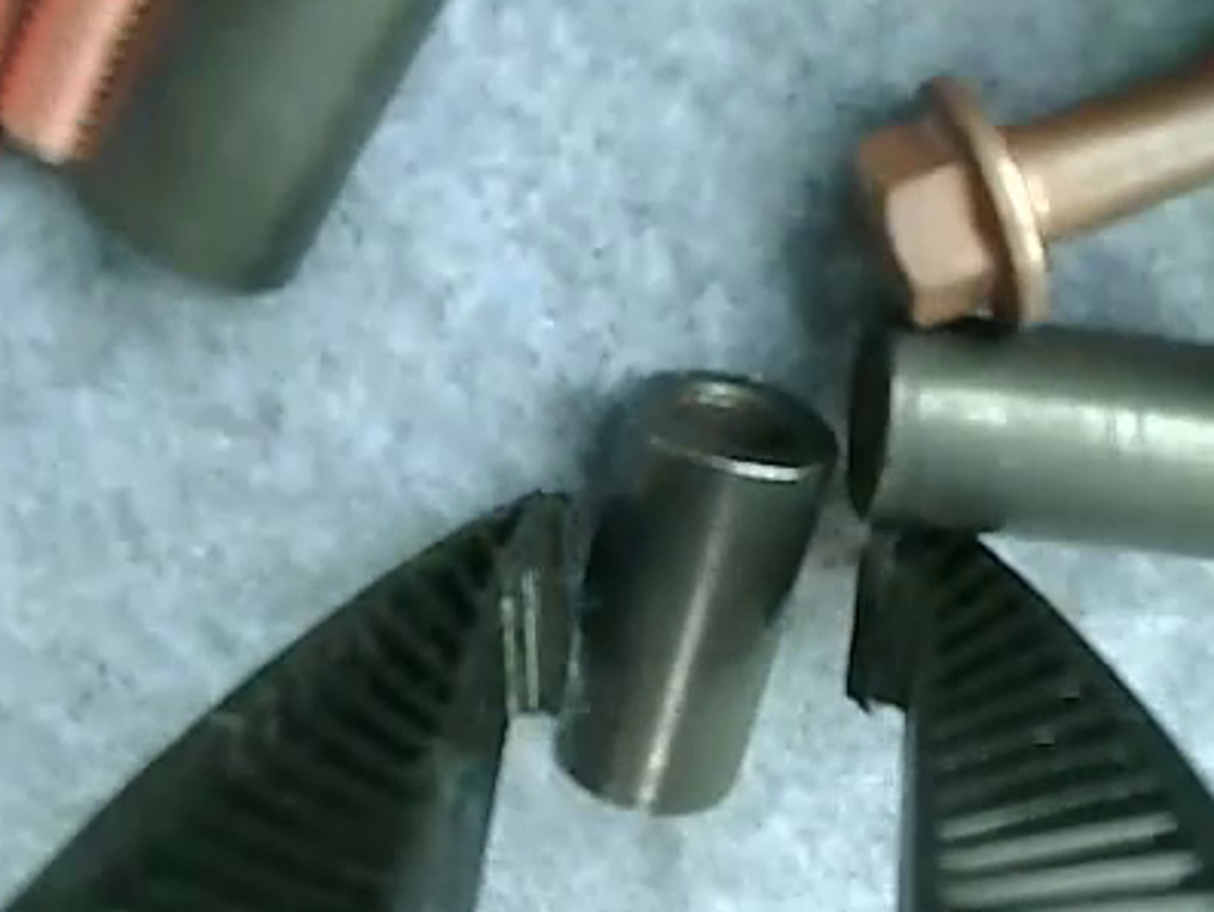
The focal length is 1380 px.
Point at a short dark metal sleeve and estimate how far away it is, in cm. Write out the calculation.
Position in the image: (698, 595)
Edges: (612, 803), (751, 381)
Span in the image = sqrt((751 - 612)^2 + (803 - 381)^2) = 444 px
Physical span ≈ 3.7 cm
Distance from the camera = focal length * physical span / span in the image = 1380 * 3.7 / 444 = 11.5 cm
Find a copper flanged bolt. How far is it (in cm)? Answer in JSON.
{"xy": [1188, 136], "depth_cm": 10.3}
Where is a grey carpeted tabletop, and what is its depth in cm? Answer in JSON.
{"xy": [579, 243], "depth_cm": 11.6}
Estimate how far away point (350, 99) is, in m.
0.098
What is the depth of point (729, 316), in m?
0.118
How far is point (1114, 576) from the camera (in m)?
0.127
